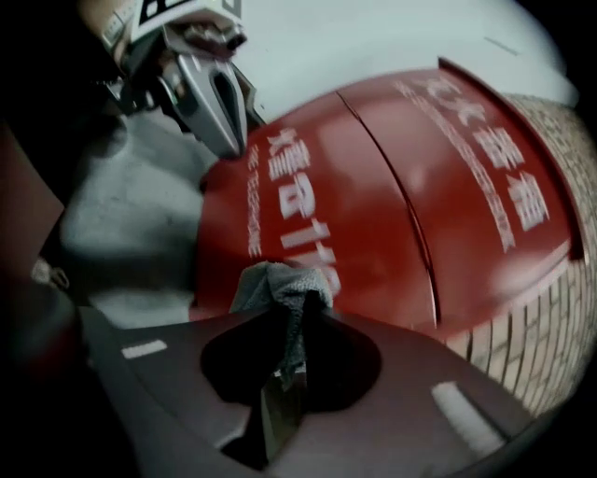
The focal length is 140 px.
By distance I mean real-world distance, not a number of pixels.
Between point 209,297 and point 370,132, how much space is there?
0.304 meters

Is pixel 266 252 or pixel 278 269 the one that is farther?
pixel 266 252

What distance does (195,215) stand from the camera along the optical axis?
0.273 meters

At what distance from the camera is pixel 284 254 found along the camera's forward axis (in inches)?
5.56

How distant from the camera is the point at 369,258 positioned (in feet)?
0.340

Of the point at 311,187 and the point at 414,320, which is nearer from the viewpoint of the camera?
the point at 414,320

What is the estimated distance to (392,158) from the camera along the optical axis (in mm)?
109

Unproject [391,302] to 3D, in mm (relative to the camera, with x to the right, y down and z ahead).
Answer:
(71, 52, 88)

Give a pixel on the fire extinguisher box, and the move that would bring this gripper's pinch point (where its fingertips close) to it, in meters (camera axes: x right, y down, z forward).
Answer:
(393, 205), offset (0.087, -0.076, -0.004)

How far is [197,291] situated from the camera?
0.206 m

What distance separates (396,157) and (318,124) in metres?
0.113

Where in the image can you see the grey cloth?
(279, 286)

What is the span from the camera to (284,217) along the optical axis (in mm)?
153

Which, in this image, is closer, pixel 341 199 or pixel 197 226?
pixel 341 199

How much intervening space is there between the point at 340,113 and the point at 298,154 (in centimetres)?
8.2

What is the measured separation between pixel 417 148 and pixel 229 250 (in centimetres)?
24.9

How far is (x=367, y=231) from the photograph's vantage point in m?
0.109

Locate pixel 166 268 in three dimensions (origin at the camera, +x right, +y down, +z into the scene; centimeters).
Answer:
(-23.5, 6.2, 19.8)

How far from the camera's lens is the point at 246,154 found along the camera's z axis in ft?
0.731
